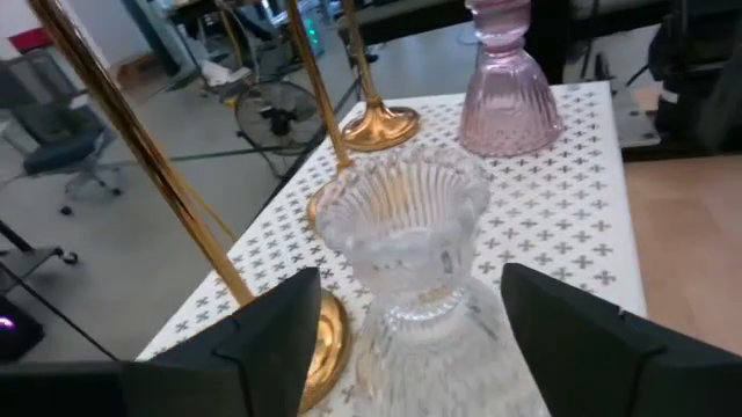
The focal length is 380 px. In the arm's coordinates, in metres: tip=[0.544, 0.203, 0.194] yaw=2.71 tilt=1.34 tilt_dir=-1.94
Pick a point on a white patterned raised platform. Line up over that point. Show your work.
White patterned raised platform: pixel (557, 220)
Going straight down, the gripper lands at: (423, 326)
Error right in the picture ≈ 0.069 m
Error up in the picture ≈ 0.069 m
Picture right, in the arm's axes = (cos(yaw), sin(yaw)) = (cos(2.71), sin(2.71)) = (-0.908, 0.418)
Picture up, in the arm's axes = (-sin(yaw), cos(yaw)) = (-0.418, -0.908)
Move = error right × picture right + error up × picture up = 0.069 × (-0.908, 0.418) + 0.069 × (-0.418, -0.908) = (-0.091, -0.034) m
Goal = tip + move = (0.544, 0.203) + (-0.091, -0.034) = (0.453, 0.169) m
Length of the move = √((-0.091)² + (-0.034)²) = 0.097 m
Already lined up (within 0.02 m)? 0.097 ≥ 0.02, so no
